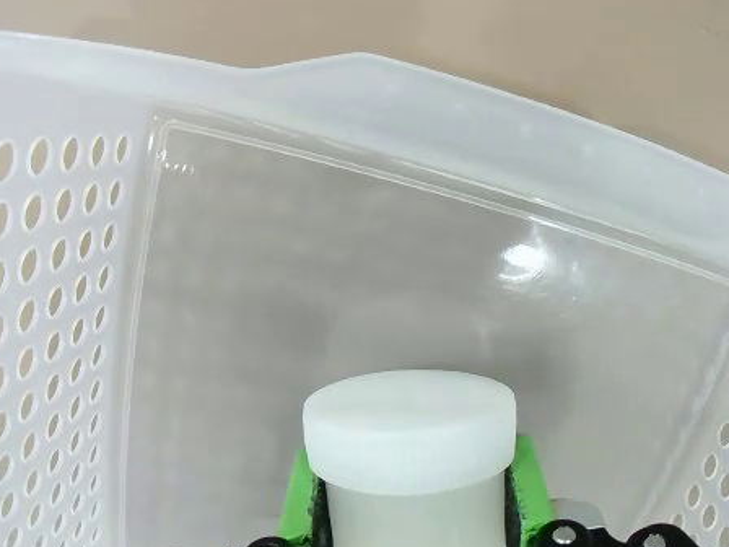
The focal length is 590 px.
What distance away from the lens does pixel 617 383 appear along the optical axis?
16.8 centimetres

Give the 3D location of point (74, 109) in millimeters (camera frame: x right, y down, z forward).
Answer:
(-63, -36, 115)

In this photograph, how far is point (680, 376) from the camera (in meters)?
0.17

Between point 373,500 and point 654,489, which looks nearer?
point 373,500

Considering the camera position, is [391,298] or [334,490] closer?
[334,490]

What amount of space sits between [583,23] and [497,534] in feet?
0.44

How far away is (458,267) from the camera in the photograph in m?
0.16

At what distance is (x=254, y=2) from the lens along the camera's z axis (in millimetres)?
149

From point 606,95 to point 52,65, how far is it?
0.14 m

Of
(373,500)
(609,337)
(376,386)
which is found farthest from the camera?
(609,337)

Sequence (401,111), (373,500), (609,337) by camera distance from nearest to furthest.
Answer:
1. (401,111)
2. (373,500)
3. (609,337)

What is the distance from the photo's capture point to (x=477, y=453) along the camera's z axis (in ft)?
0.40

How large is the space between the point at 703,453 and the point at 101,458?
199 millimetres

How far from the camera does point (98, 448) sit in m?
0.17

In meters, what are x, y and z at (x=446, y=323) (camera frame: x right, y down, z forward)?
(0.023, 0.014, 0.167)

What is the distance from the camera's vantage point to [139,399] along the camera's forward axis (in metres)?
0.18

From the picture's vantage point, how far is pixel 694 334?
0.16 metres

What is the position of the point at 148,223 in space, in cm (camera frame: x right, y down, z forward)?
(-6.2, -1.5, 16.3)

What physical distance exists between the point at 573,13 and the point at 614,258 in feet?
0.23

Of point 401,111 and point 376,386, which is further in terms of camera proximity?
point 376,386

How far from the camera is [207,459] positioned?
183 millimetres

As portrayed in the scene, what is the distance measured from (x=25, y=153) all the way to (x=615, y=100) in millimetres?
147

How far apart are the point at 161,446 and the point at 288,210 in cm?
9.0
